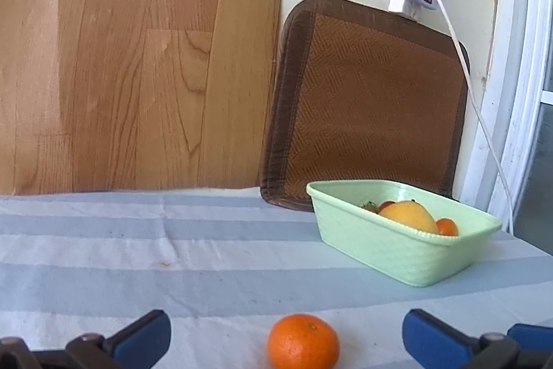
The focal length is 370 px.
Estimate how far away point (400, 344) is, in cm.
22.8
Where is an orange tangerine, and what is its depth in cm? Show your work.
Location: (303, 348)
Edges: (266, 347), (339, 347)
Apparent size = 339 - 266 = 73 px
Actual size ≈ 3.8 cm
Depth = focal length * actual size / apparent size = 370 * 3.8 / 73 = 19.3 cm
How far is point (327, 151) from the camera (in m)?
0.55
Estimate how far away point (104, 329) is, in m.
0.19
